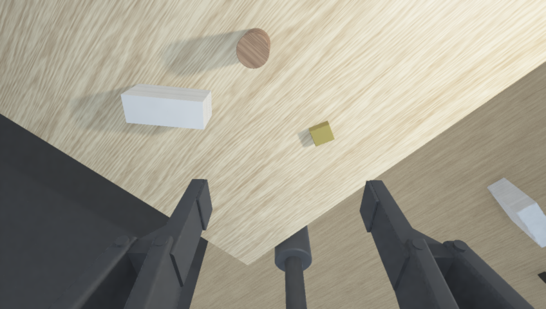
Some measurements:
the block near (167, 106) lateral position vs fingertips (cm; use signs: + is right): -16.9
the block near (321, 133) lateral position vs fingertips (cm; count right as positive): +7.0
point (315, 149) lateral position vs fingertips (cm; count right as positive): +6.4
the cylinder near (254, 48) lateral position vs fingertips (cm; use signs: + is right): -3.7
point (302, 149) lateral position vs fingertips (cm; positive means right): +4.0
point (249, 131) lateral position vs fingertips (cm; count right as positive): -5.7
